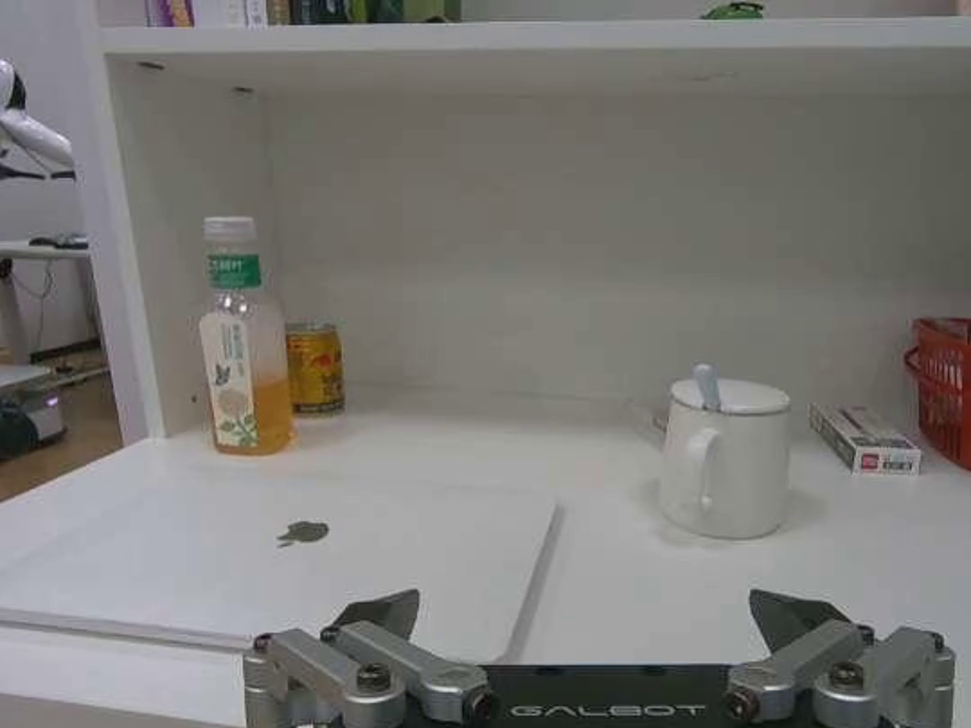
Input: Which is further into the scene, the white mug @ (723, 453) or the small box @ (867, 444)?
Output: The small box.
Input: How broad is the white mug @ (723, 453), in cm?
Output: 8.5cm.
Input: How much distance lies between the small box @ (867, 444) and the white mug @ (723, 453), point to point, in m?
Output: 0.222m.
